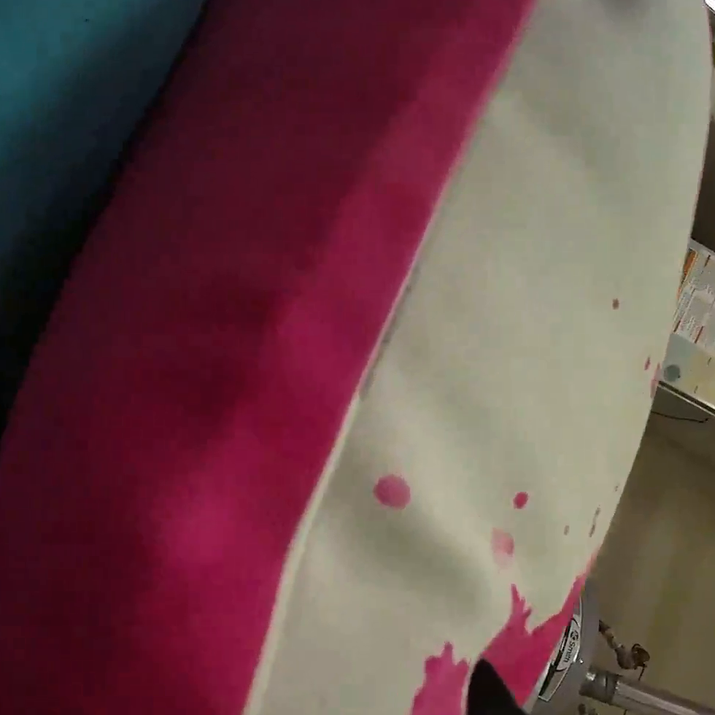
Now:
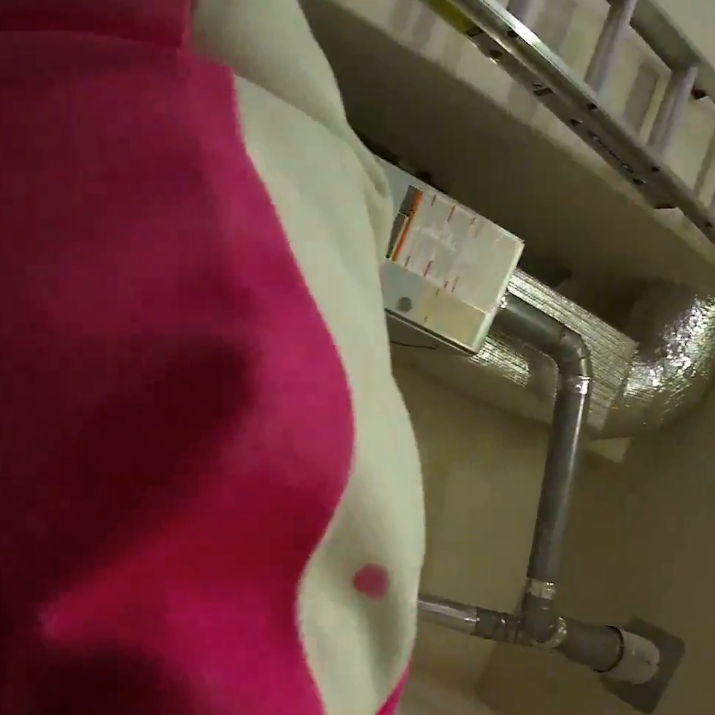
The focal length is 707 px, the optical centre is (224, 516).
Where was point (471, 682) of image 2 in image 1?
out of view
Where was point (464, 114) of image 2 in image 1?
out of view
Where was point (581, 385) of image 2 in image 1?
out of view
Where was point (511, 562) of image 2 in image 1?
out of view
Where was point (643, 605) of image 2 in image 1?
out of view
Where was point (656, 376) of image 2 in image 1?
out of view
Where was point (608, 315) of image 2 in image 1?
out of view
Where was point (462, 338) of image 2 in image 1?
out of view
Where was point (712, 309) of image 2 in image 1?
out of view
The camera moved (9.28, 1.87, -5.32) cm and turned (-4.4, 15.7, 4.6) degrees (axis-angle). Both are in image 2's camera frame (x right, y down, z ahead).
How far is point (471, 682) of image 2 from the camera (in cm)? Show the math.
In image 1: out of view, so can't triangulate
Depth by eye ≈ 306.2 cm
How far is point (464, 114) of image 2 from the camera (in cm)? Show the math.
In image 1: out of view, so can't triangulate
Depth by eye ≈ 183.3 cm
